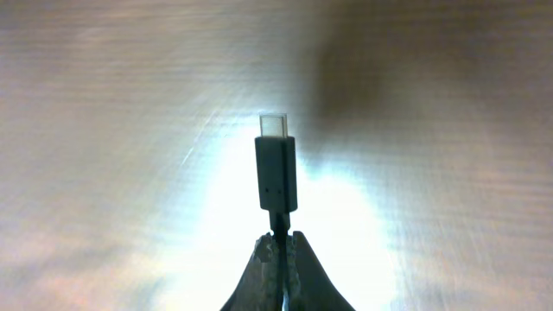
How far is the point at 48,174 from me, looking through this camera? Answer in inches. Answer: 6.6 inches
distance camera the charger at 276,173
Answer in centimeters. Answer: 9.0 centimeters
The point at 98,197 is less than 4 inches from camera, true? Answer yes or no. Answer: no
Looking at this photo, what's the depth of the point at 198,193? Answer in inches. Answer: 5.9 inches
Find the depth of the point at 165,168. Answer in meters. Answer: 0.150 meters
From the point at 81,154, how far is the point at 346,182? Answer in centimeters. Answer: 14.7 centimeters
